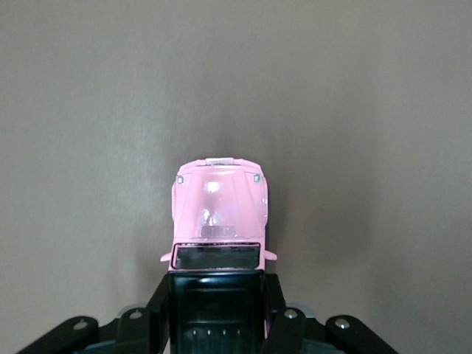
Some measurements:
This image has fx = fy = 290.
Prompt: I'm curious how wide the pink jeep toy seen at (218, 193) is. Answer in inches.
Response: 1.9 in

